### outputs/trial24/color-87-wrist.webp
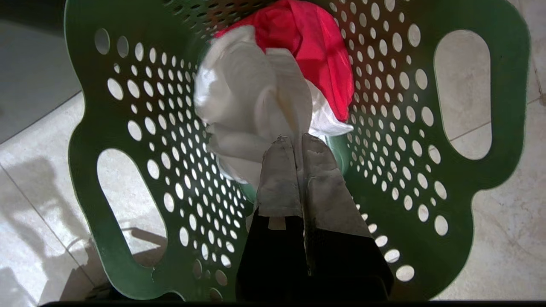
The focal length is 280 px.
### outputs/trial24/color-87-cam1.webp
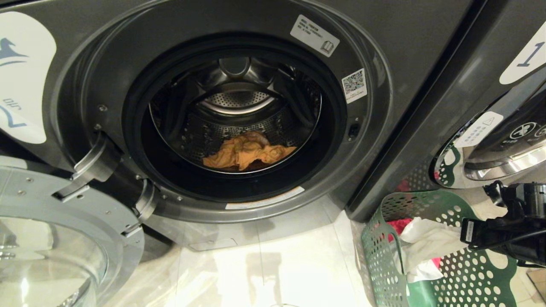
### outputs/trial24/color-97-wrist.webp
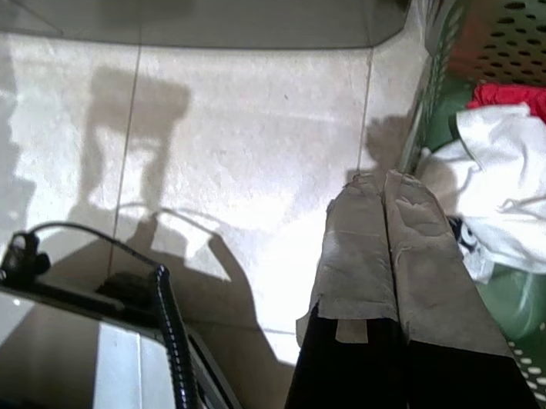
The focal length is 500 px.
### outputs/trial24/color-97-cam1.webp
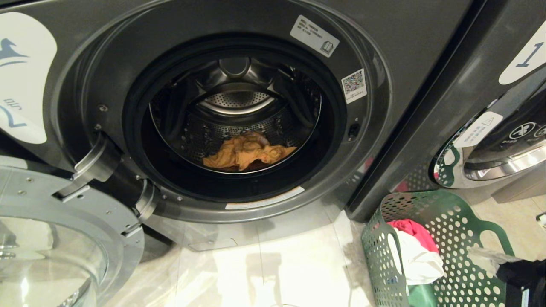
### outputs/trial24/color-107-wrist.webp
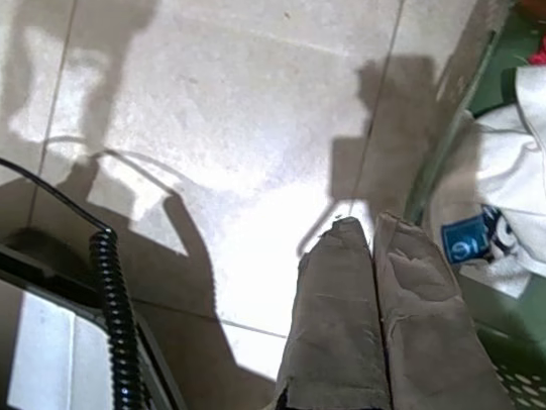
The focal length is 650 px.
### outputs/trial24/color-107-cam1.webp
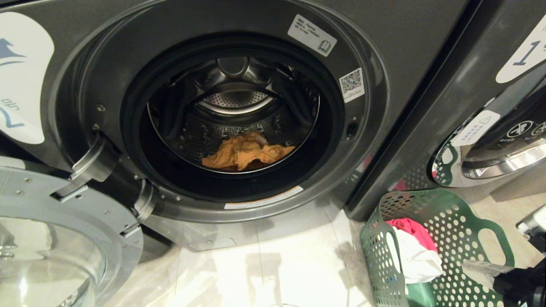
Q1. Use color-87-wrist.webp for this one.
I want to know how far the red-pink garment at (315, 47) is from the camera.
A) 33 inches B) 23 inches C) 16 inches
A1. C) 16 inches

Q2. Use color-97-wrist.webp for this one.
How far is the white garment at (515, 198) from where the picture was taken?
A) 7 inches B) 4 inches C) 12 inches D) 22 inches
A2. D) 22 inches

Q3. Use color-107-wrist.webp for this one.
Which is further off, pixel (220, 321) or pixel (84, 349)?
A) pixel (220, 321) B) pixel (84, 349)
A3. A) pixel (220, 321)

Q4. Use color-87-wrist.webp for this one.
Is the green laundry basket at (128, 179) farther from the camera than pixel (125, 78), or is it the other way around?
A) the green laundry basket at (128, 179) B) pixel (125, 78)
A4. A) the green laundry basket at (128, 179)

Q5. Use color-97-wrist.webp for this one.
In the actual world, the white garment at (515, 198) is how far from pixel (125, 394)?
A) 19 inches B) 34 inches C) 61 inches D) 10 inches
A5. A) 19 inches

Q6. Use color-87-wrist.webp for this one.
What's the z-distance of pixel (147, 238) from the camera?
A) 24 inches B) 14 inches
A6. A) 24 inches

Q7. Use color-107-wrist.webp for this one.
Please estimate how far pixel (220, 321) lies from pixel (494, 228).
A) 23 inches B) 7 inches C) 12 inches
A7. C) 12 inches

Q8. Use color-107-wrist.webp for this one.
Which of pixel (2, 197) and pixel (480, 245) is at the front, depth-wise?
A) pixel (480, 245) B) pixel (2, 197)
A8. A) pixel (480, 245)

